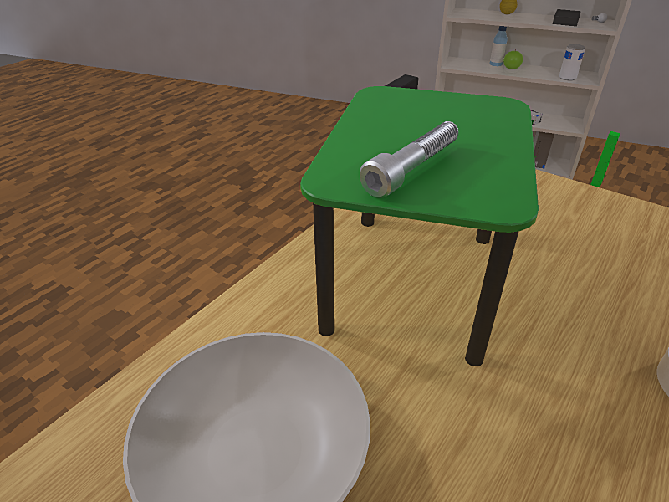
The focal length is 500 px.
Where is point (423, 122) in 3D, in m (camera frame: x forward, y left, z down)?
(0.508, -0.091, -0.131)

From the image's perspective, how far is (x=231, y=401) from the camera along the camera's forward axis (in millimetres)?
457

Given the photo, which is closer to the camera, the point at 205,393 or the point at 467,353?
the point at 205,393

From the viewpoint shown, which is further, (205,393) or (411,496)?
(205,393)

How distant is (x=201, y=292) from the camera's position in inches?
75.58

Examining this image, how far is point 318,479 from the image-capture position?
1.295 ft

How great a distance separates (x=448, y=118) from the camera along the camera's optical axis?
1.692 feet

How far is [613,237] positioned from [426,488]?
442 mm

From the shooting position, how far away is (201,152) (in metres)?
2.822

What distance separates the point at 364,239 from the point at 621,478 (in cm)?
37.5

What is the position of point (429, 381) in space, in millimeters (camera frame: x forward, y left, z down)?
(478, -91, 125)

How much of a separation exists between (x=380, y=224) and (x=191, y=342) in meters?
0.298

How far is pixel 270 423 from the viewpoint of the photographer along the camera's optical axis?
1.444 ft

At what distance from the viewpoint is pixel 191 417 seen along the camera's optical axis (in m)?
0.438

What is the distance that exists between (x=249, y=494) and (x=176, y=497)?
0.180 ft

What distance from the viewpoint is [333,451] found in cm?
41.0

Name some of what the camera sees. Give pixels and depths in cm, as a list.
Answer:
- bolt (397, 165): 38.5 cm
- bowl (249, 426): 43.8 cm

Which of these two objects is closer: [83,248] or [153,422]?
[153,422]
